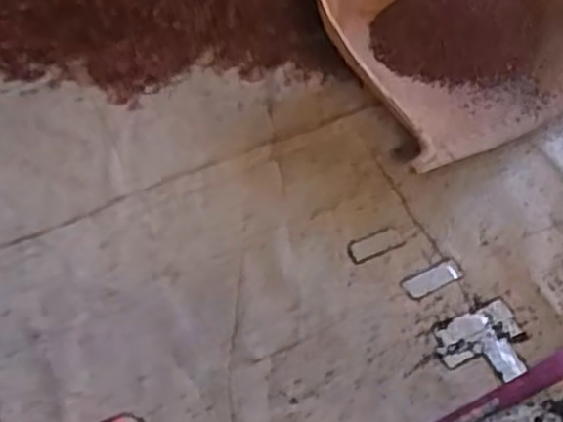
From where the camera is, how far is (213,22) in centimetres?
196.6

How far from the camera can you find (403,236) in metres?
1.501

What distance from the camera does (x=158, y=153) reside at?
6.023ft

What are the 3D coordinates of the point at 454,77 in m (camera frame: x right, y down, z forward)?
(0.379, -0.296, 1.707)

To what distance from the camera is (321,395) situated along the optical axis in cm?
132.3

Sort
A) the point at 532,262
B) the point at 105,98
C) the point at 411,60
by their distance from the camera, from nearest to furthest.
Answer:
the point at 532,262, the point at 411,60, the point at 105,98

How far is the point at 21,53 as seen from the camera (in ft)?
6.715

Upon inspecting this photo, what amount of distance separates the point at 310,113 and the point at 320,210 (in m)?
0.273

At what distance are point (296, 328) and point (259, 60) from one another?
747 mm

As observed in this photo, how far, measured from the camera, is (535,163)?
1.522m

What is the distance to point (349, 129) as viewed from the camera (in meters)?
1.709

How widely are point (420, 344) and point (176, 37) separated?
94.7 centimetres

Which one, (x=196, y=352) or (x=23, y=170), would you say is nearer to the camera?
(x=196, y=352)

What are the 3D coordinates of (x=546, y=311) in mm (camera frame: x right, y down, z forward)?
(471, 178, 1328)

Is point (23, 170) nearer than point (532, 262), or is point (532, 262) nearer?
point (532, 262)

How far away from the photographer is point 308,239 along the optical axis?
1.548 meters

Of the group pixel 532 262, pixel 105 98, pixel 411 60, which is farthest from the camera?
pixel 105 98

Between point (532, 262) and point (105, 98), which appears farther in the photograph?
point (105, 98)

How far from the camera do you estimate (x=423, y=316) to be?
1.387 meters

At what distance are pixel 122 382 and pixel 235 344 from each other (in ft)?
0.652

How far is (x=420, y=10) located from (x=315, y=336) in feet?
2.583

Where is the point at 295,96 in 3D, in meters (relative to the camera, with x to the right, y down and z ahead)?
(0.041, -0.255, 1.817)

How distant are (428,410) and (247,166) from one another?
67.9 cm
